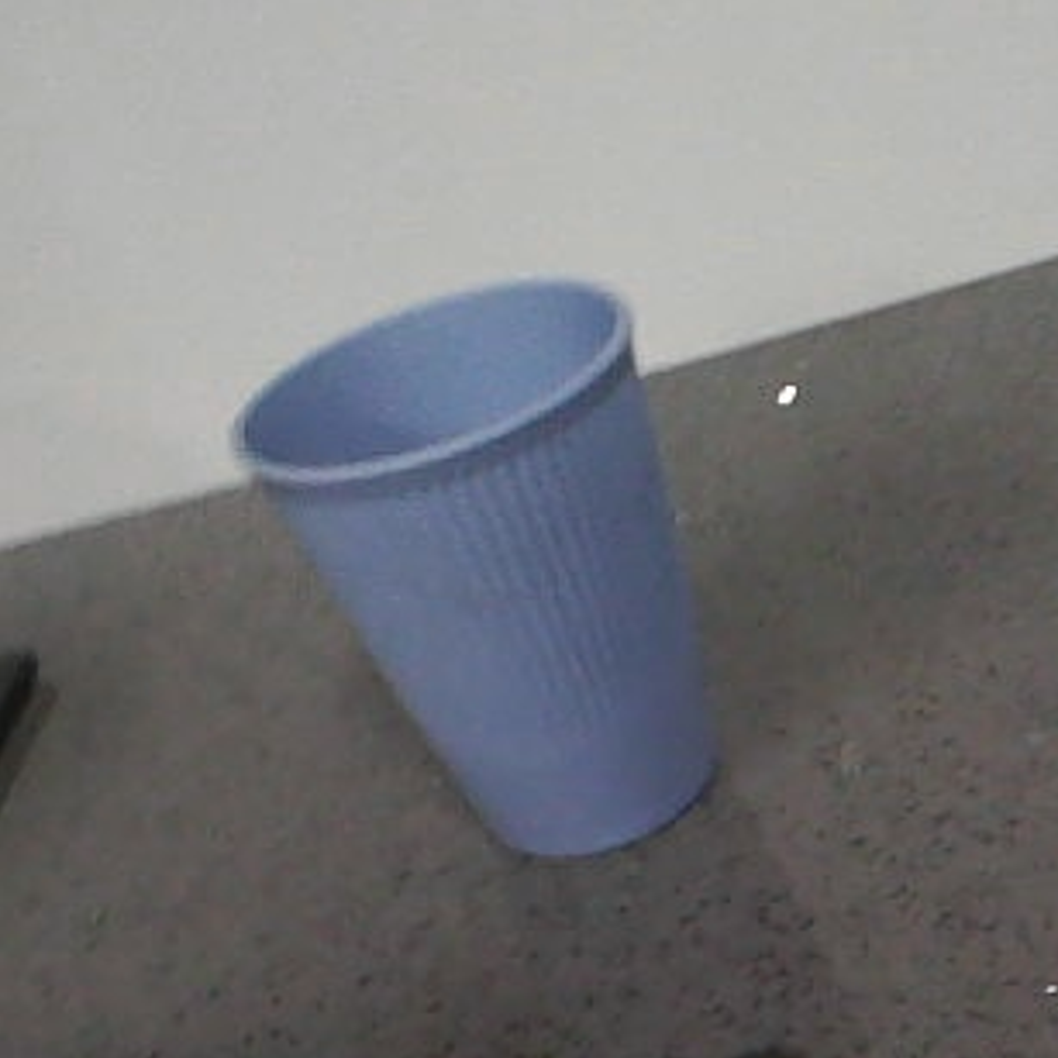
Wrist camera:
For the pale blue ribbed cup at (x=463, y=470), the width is 7 cm.
